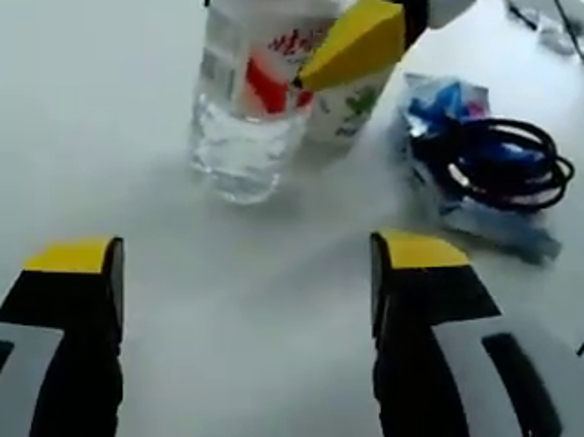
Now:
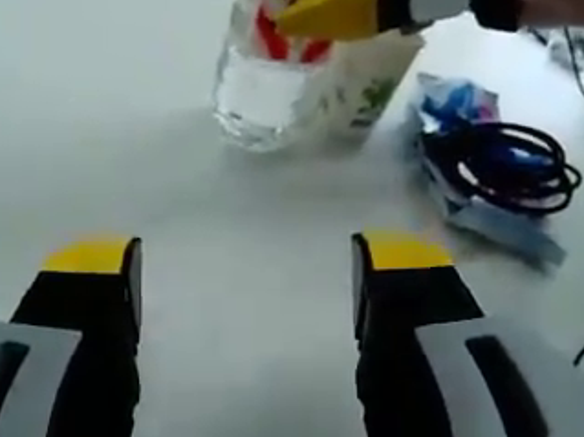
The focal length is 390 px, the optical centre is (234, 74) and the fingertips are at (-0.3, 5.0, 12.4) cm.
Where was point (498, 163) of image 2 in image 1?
[489, 161]
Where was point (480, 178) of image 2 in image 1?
[471, 178]
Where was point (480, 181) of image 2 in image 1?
[471, 182]
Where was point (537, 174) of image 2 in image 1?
[529, 170]
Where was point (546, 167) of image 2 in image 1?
[538, 161]
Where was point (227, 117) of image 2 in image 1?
[212, 141]
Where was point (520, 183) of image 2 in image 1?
[512, 180]
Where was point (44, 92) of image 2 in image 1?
[32, 121]
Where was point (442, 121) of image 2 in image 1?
[430, 122]
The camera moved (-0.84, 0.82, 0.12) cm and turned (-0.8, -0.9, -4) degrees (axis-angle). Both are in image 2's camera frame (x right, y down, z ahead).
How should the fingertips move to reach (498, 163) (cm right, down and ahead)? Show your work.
In image 1: (489, 161)
Lens distortion: too large to triangulate
Depth by eye ≈ 22.2 cm
Right of the camera ≈ 18.6 cm
Down from the camera ≈ 6.2 cm
From the fingertips = (right, down, depth) - fingertips = (18.6, 6.2, 22.2) - (-0.3, 5.0, 12.4) = (18.9, 1.2, 9.8) cm
Between the fingers? no
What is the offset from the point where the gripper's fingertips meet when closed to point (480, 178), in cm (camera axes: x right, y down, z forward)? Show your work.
In image 1: (471, 178)
Lens distortion: too large to triangulate
Depth by eye ≈ 21.5 cm
Right of the camera ≈ 16.4 cm
Down from the camera ≈ 6.9 cm
From the fingertips = (right, down, depth) - fingertips = (16.4, 6.9, 21.5) - (-0.3, 5.0, 12.4) = (16.7, 1.9, 9.1) cm
Between the fingers? no
